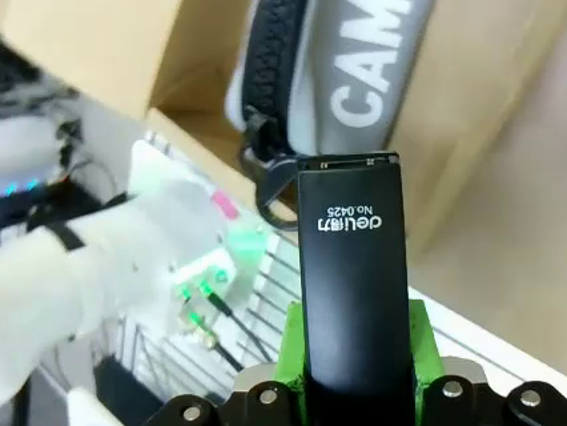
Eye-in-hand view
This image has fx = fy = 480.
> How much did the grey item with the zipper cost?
Can't tell from the photo.
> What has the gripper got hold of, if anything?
A black object marked "deli".
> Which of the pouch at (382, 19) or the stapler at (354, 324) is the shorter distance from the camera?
stapler
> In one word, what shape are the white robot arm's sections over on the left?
Cylindrical
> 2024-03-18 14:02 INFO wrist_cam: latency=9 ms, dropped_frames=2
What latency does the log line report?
9 ms
